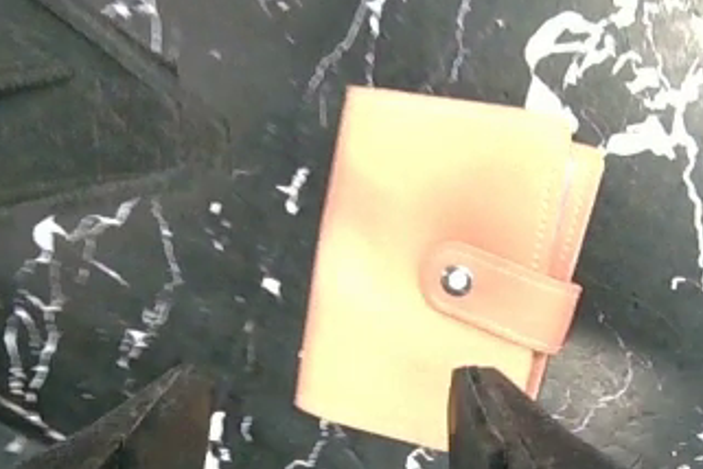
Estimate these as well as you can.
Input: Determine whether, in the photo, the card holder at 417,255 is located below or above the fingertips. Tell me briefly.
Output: The card holder at 417,255 appears above the fingertips in the photo.
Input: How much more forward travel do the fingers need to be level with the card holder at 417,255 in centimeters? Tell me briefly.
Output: Approximately 9.1 cm.
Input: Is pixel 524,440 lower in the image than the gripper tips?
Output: Yes.
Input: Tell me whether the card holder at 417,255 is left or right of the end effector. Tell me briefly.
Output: Should be right.
